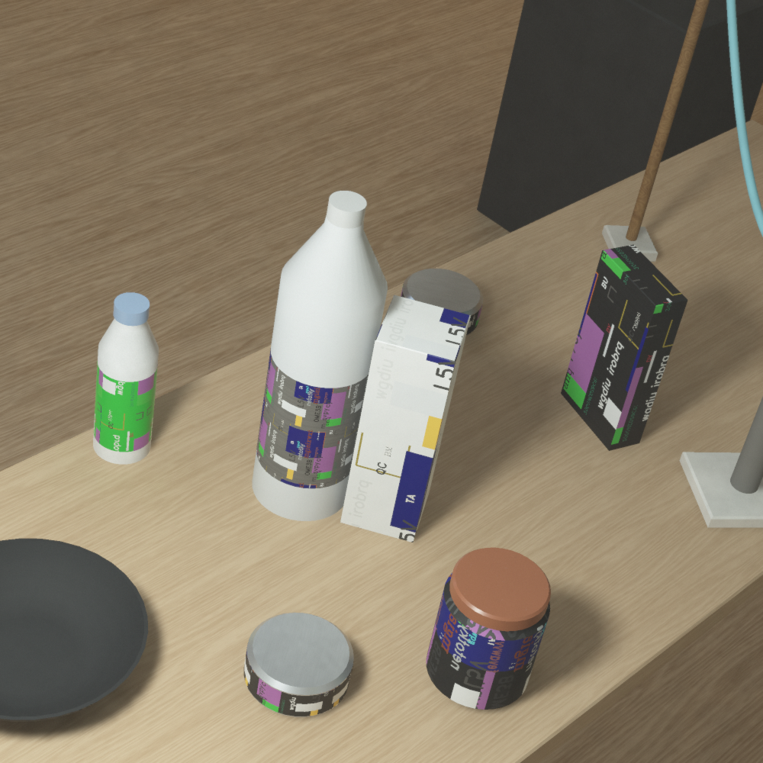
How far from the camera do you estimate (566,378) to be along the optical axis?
1633 mm

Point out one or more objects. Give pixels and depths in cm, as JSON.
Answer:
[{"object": "can", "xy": [298, 664], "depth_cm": 127.8}]

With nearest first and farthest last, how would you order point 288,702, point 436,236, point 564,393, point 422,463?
point 288,702 → point 422,463 → point 564,393 → point 436,236

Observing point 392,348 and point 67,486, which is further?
point 67,486

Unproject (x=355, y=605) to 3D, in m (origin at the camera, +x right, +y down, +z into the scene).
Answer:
(-0.022, 0.189, 1.384)

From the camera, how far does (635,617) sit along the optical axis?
142.3 centimetres

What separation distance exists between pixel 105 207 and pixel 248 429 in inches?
62.50

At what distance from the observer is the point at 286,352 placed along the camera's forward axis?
1.35 m

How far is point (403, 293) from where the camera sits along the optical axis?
1.69 metres

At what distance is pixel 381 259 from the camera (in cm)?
303.7

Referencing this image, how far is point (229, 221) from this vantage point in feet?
10.02

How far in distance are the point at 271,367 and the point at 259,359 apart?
0.24m

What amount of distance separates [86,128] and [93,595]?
2049 millimetres

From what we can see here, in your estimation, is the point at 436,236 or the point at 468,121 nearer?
the point at 436,236

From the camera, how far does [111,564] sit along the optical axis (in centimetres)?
132.3

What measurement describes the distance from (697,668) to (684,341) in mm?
776

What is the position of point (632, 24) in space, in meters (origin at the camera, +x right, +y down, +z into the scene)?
(0.425, -0.606, 2.777)

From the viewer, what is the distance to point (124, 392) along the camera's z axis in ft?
4.66
